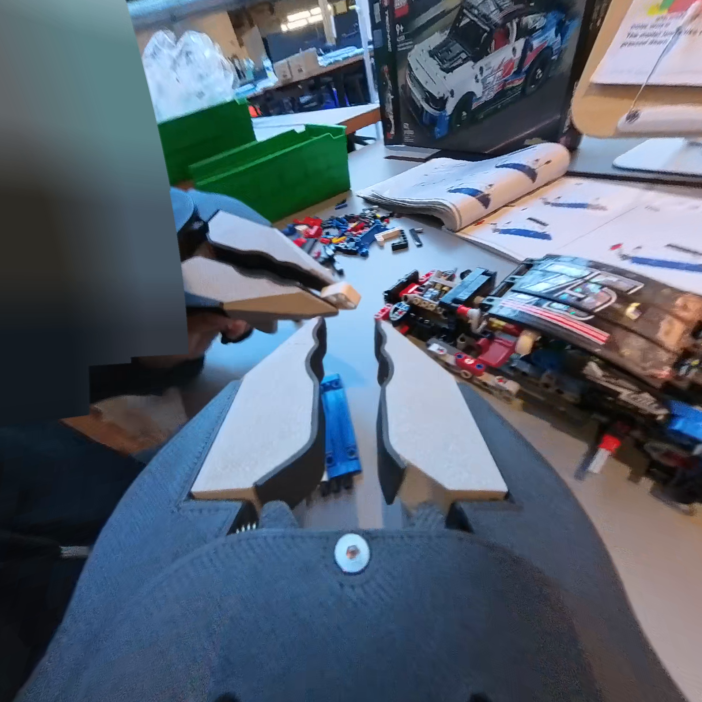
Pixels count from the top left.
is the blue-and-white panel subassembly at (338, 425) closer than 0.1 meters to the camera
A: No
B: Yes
A
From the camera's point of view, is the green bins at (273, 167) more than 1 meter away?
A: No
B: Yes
A
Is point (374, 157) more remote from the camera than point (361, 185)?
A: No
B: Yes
B
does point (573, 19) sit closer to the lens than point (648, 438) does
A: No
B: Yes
A
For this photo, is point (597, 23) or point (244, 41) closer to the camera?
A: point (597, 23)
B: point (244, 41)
A
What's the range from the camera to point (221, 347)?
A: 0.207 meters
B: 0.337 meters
B
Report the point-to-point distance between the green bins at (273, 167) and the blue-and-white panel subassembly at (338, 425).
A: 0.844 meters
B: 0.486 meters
B
